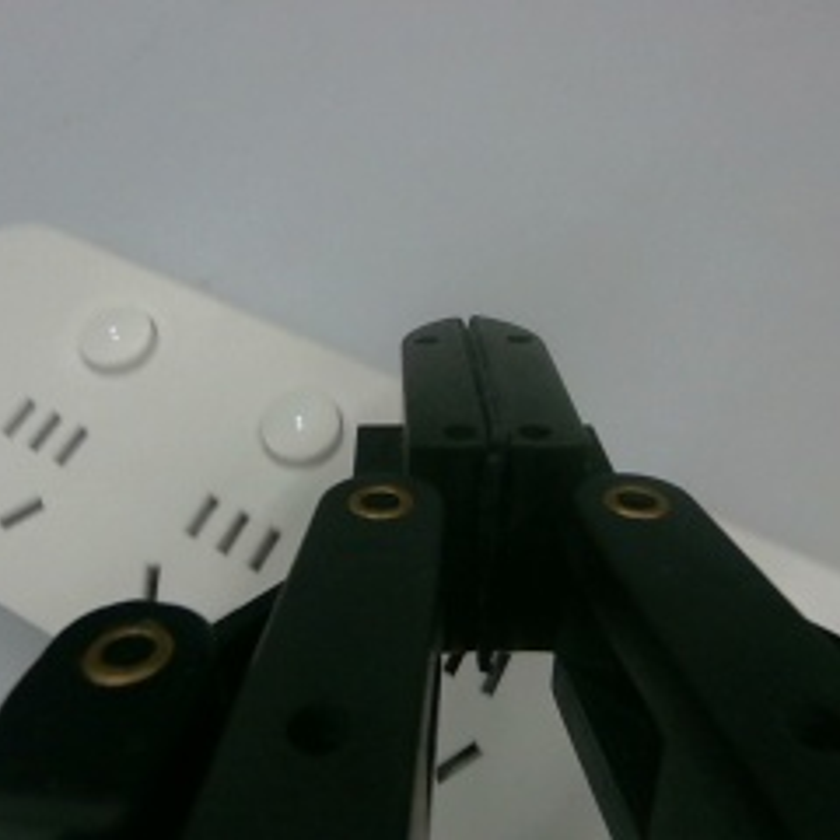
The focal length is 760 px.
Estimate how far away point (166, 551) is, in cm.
12.8
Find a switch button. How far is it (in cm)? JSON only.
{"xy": [306, 421], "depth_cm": 13.7}
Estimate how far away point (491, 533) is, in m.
0.084
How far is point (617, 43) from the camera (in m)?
0.230
